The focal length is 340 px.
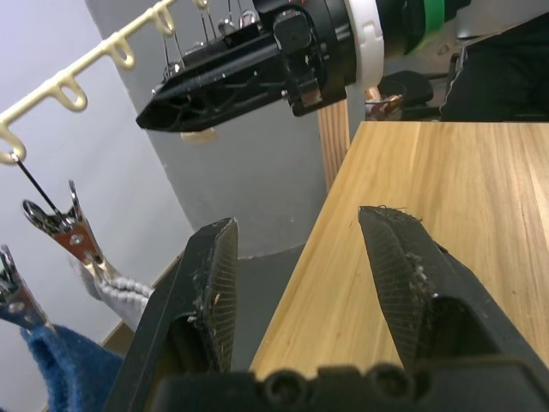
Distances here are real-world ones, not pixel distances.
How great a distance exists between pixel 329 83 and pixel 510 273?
26.8cm

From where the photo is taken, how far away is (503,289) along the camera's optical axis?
297 mm

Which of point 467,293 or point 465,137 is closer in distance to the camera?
point 467,293

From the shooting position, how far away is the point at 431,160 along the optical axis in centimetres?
45.3

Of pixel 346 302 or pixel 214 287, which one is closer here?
pixel 214 287

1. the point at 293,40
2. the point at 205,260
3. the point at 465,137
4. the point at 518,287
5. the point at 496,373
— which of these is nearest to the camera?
the point at 496,373

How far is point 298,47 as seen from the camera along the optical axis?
0.139 m

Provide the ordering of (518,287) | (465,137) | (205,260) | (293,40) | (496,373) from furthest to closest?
1. (465,137)
2. (518,287)
3. (293,40)
4. (205,260)
5. (496,373)

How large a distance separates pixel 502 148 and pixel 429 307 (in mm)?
476

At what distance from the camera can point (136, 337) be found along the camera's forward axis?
6.2cm

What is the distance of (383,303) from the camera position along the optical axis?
0.286 feet

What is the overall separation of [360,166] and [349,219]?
0.361 ft

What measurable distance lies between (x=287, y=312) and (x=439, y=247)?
0.863ft

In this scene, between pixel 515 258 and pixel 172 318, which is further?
pixel 515 258

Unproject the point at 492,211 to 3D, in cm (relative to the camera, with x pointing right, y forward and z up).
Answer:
(23.4, 36.7, -0.5)

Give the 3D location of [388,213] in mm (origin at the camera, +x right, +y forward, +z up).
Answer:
(29, 90, -2)

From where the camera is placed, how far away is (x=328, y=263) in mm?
352

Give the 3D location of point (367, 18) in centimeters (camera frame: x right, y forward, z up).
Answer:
(3.8, 14.4, 8.1)

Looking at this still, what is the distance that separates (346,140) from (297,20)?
0.384 m

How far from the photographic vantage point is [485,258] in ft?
1.064

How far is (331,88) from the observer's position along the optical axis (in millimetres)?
163

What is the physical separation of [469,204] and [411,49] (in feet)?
0.895

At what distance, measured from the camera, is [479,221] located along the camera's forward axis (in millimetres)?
359
